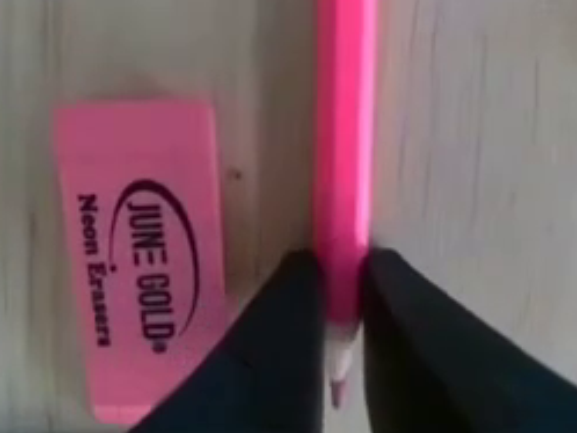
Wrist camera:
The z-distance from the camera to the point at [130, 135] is 8.1cm.
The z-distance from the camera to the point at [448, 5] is 7.9cm.
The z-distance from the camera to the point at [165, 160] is 8.2cm.
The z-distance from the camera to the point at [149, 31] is 7.7cm.
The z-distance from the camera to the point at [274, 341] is 7.7cm.
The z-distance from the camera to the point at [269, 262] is 8.8cm.
